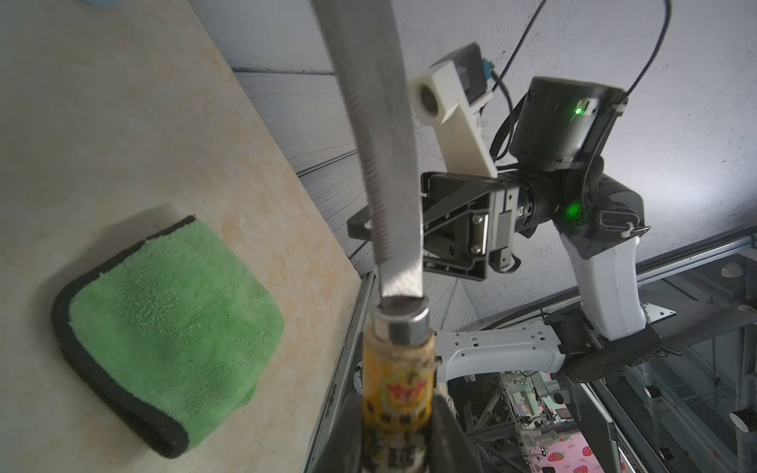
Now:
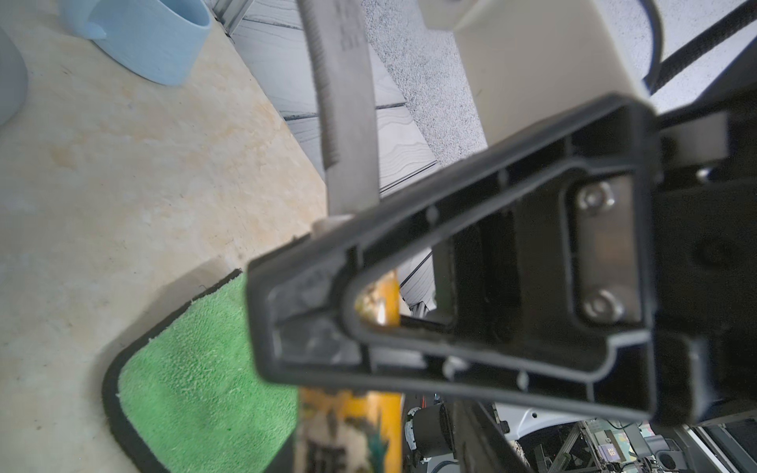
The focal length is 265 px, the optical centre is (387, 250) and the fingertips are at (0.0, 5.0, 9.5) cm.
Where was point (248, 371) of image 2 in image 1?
[209, 310]
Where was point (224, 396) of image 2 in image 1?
[185, 330]
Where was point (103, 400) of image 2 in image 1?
[54, 327]
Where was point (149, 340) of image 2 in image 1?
[99, 274]
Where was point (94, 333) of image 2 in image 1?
[32, 264]
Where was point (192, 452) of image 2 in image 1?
[153, 380]
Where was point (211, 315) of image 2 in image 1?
[168, 255]
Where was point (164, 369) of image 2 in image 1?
[118, 305]
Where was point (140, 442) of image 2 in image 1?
[99, 368]
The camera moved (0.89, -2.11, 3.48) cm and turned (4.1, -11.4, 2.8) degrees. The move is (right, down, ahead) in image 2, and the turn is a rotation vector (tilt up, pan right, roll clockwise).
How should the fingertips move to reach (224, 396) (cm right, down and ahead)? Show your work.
In image 1: (185, 330)
Lens distortion: small, but non-square pixels can throw off triangulation
Estimated depth ≈ 19.9 cm
Right of the camera ≈ -12.3 cm
Down from the camera ≈ 10.3 cm
From the fingertips = (right, down, depth) − fingertips = (-12.3, 10.3, 19.9) − (0.0, 5.0, 9.5) = (-12.3, 5.3, 10.4) cm
Between the fingers? no
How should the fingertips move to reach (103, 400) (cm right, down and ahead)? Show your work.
In image 1: (54, 327)
Lens distortion: small
Corrected for the turn = (54, 327) rotated by (-4.1, 11.4, -2.8) degrees = (162, 344)
Disparity in x = 162 − 103 = 59 px
Pixels from centre = 162 − 387 = -225 px
Depth = (focal length × move right − pixels from centre × move ahead) / disparity = (265 × 0.89 − (-225) × 3.48) / 59 = (235.85 − (-783)) / 59 = 1018.85 / 59 = 17.3 cm
Right of the camera ≈ -18.7 cm
Down from the camera ≈ 9.2 cm
From the fingertips = (right, down, depth) − fingertips = (-18.7, 9.2, 17.3) − (0.0, 5.0, 9.5) = (-18.7, 4.2, 7.8) cm
Between the fingers? no
